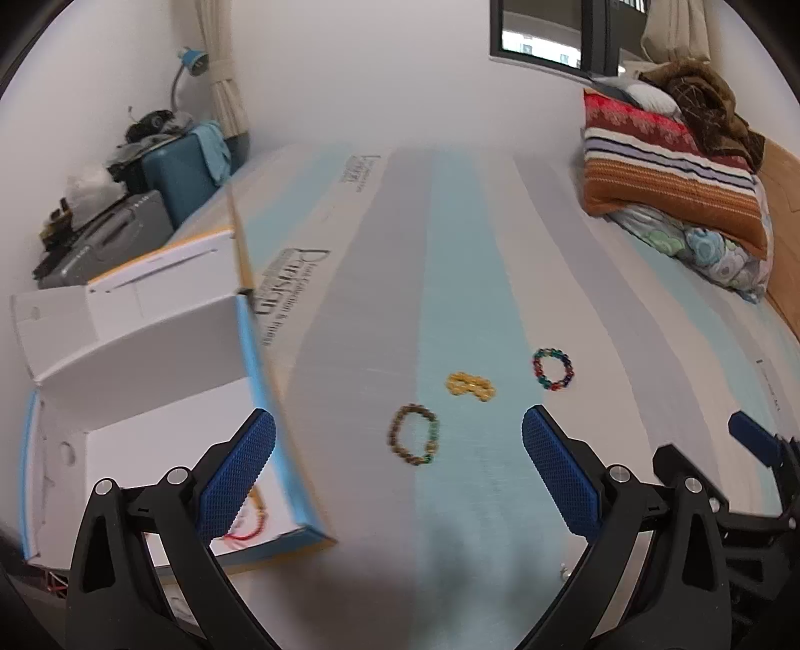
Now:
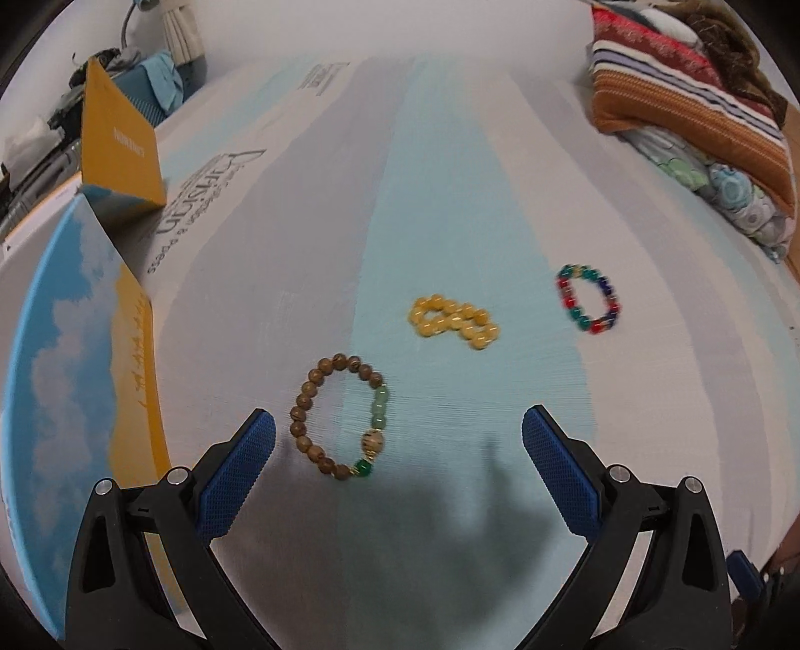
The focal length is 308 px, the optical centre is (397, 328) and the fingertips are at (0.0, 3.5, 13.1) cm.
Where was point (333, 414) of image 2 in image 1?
[410, 433]
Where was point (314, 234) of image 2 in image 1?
[385, 330]
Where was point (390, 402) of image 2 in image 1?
[439, 428]
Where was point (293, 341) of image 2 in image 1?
[384, 396]
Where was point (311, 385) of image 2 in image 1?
[398, 419]
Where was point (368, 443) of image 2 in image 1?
[429, 445]
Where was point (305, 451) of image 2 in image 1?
[397, 452]
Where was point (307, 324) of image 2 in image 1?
[390, 387]
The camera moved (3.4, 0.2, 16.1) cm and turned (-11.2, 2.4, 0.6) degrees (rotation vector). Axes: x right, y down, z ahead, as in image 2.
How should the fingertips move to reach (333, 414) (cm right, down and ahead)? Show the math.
In image 1: (410, 433)
Lens distortion: small
With the camera's turn undone = (410, 433) rotated by (11.2, -2.4, -0.6) degrees = (397, 369)
Parallax in x = 397 - 333 = 64 px
Pixels from centre = 397 - 397 = 0 px
Depth = (focal length * move right - pixels from centre * move ahead) / parallax = (308 * 3.4 - 0 * 16.1) / 64 = (1047.2 - 0) / 64 = 1047.2 / 64 = 16.4 cm
Right of the camera ~ -3.6 cm
Down from the camera ~ 4.7 cm
Offset = (right, down, depth) - fingertips = (-3.6, 4.7, 16.4) - (0.0, 3.5, 13.1) = (-3.6, 1.2, 3.3) cm
Would the fingertips close on that exact spot? no
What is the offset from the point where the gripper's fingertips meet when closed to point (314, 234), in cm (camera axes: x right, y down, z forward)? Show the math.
In image 1: (385, 330)
Lens distortion: too large to triangulate
Depth ~ 23.9 cm
Right of the camera ~ -6.8 cm
Down from the camera ~ -7.8 cm
Offset = (right, down, depth) - fingertips = (-6.8, -7.8, 23.9) - (0.0, 3.5, 13.1) = (-6.8, -11.3, 10.8) cm
Would the fingertips close on that exact spot? no
